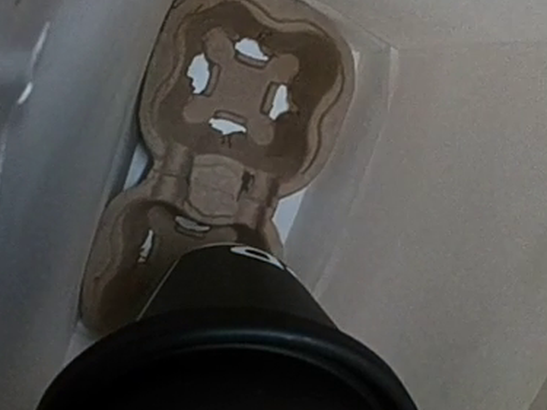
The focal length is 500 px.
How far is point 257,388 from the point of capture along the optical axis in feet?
0.251

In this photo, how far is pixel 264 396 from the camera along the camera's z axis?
0.075 meters

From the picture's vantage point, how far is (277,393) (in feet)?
0.251

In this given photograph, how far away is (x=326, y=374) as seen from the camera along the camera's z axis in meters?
0.085

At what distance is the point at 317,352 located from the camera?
8.5 centimetres

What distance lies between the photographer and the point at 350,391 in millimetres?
85

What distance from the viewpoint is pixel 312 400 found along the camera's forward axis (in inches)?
3.02

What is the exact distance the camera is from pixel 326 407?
0.251 feet
